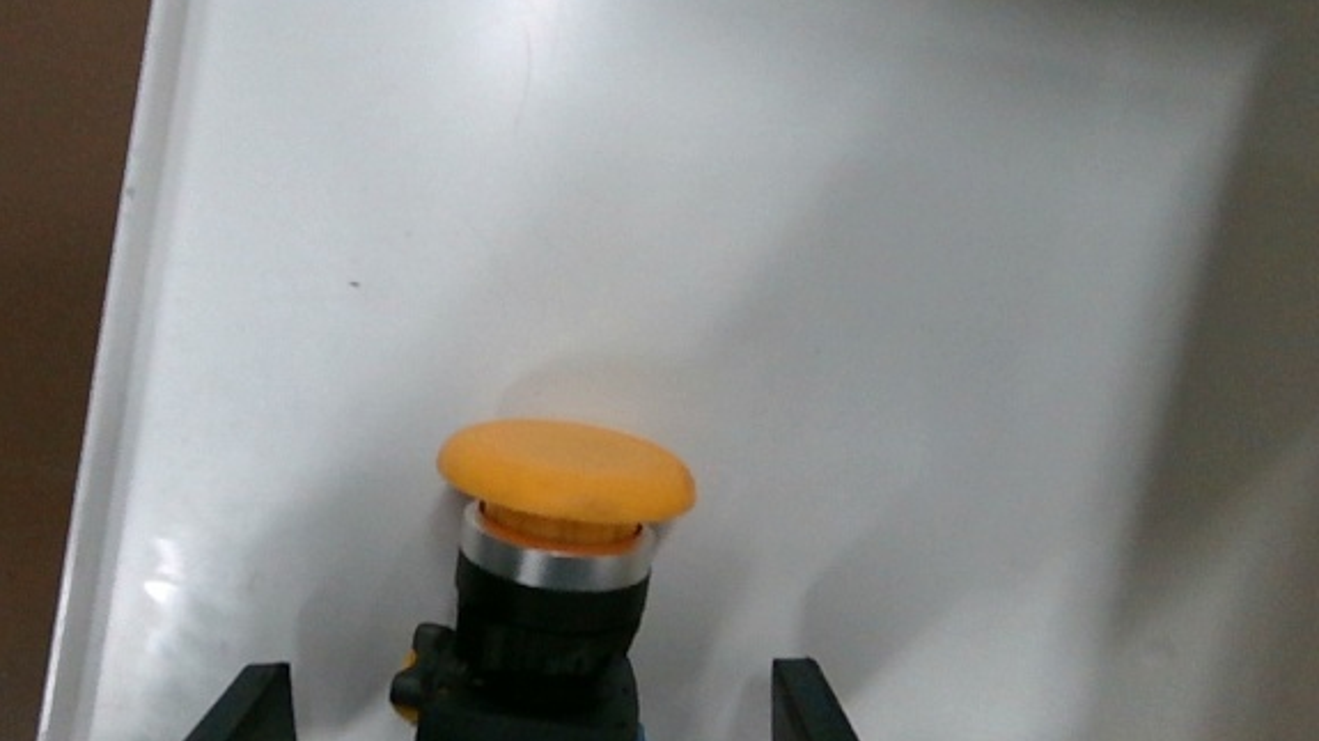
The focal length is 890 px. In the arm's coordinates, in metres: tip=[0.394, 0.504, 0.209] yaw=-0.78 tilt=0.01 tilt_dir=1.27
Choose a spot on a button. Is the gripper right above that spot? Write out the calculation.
Button: pixel (551, 597)
Spot straight below the gripper: (531, 682)
Gap right in the image ≈ 0.004 m
Gap up in the image ≈ 0.017 m
Image right, in the arm's axes = (cos(yaw), sin(yaw)) = (cos(-0.78), sin(-0.78)) = (0.711, -0.703)
Image up, in the arm's axes = (-sin(yaw), cos(yaw)) = (0.703, 0.711)
Move = gap right · image right + gap up · image up = 0.004 · (0.711, -0.703) + 0.017 · (0.703, 0.711) = (0.015, 0.009) m
Target = tip + move = (0.394, 0.504) + (0.015, 0.009) = (0.409, 0.513) m
Distance to move = √(0.015² + 0.009²) = 0.017 m
Lined up (within 0.02 m)? 0.017 < 0.02, so yes
